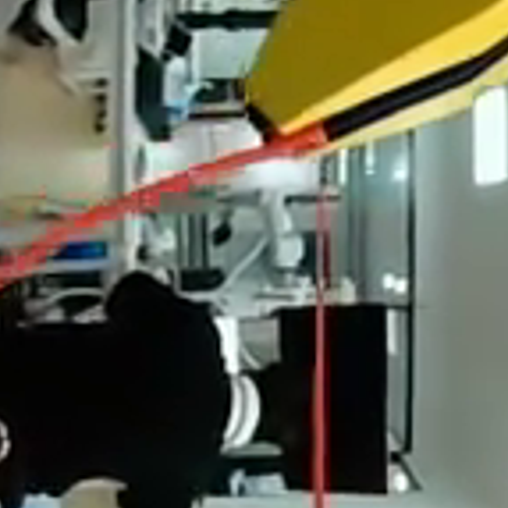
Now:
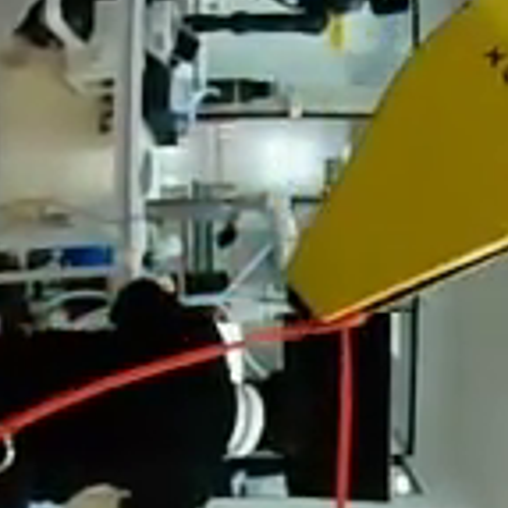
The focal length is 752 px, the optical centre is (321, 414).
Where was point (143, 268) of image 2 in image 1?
[138, 261]
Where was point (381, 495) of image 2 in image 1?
[379, 490]
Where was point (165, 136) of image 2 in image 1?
[158, 131]
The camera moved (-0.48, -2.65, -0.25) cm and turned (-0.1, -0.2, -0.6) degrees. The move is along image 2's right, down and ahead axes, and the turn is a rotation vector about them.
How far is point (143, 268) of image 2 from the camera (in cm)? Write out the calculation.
In image 1: (138, 261)
Lens distortion: too large to triangulate
Depth ≈ 195.9 cm
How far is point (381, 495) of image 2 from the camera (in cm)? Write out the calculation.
In image 1: (379, 490)
Lens distortion: small
Without the rotation = (379, 490) rotated by (0.1, 0.2, 0.6) degrees = (381, 489)
Parallax in y = 489 - 495 = -6 px, too small to triangulate
Depth ≈ 241.1 cm
